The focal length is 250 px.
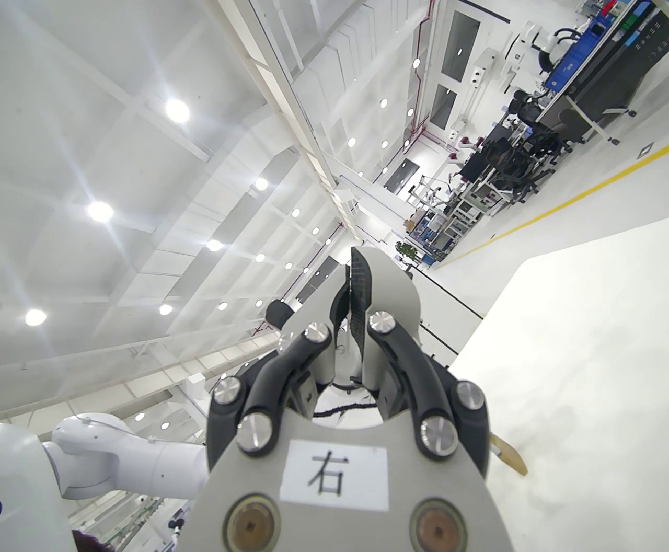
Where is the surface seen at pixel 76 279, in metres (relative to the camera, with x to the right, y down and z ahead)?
(-2.860, 0.142, 2.540)

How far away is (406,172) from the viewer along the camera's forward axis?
6016mm

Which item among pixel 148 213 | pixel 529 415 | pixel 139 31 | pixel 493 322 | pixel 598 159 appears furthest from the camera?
pixel 148 213

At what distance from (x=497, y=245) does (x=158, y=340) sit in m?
5.349

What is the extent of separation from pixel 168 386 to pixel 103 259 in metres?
2.719

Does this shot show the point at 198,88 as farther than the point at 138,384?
No

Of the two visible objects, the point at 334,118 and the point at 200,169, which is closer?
the point at 200,169

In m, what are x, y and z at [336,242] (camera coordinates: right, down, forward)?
(0.064, -0.606, 6.310)

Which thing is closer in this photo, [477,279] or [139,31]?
[139,31]

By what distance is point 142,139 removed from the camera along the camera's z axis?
2.294 m

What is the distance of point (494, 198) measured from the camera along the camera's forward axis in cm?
451.0

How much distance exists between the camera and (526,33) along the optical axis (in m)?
2.605

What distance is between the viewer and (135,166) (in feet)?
7.826

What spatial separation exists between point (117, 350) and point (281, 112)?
4073mm

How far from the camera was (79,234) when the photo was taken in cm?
232.8

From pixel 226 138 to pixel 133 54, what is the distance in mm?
1189

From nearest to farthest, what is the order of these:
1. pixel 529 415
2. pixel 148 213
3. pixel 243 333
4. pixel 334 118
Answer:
pixel 529 415, pixel 148 213, pixel 334 118, pixel 243 333

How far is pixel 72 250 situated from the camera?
235.8cm

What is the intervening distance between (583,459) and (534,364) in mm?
158

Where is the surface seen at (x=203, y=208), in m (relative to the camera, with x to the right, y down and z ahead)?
(-1.699, -0.761, 3.169)

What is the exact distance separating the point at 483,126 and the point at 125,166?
6.839m

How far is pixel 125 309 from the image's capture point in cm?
319.7

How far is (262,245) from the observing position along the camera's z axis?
4.662 meters
